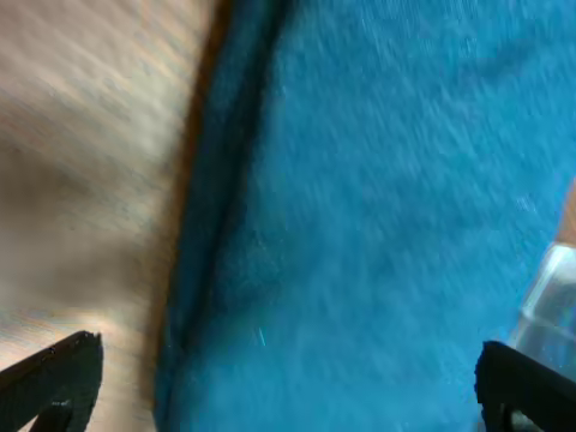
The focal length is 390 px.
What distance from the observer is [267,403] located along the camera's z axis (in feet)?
0.45

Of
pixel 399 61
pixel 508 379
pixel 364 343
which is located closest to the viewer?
pixel 508 379

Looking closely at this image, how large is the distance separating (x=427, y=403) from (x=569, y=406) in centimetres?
13.7

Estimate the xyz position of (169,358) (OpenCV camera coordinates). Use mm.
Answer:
(-41, 49, 134)

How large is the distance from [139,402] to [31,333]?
0.06 m

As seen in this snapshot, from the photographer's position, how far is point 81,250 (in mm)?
136

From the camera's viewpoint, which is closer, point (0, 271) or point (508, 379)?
point (508, 379)

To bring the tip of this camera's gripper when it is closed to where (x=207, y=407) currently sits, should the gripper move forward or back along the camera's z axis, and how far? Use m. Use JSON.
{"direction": "forward", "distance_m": 0.034}

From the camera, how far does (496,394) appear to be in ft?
0.28

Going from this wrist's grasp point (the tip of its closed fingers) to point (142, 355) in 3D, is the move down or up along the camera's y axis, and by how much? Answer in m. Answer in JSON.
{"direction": "down", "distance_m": 0.023}

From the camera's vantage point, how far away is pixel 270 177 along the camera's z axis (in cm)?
12.4

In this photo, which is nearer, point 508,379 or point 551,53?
point 508,379

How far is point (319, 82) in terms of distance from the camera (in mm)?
124

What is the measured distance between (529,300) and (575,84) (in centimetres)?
23.3

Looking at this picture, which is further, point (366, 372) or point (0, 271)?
point (366, 372)

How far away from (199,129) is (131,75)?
0.03m

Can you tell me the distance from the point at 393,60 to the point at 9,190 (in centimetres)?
13.1

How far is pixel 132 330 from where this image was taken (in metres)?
0.15

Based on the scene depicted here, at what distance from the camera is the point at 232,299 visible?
0.420 ft

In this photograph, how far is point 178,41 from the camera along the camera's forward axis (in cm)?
13.6

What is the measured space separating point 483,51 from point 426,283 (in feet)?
0.31

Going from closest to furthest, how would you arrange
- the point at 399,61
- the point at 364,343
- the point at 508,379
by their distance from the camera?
the point at 508,379 < the point at 399,61 < the point at 364,343

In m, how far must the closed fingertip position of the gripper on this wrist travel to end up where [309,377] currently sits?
0.06

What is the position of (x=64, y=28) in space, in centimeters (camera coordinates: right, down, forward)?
(-6.8, -5.7, 11.7)

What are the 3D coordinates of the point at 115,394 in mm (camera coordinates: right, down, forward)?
(-70, 72, 157)

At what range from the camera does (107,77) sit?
0.13 metres

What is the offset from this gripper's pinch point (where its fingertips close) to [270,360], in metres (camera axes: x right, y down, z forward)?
(-0.005, 0.016, 0.040)
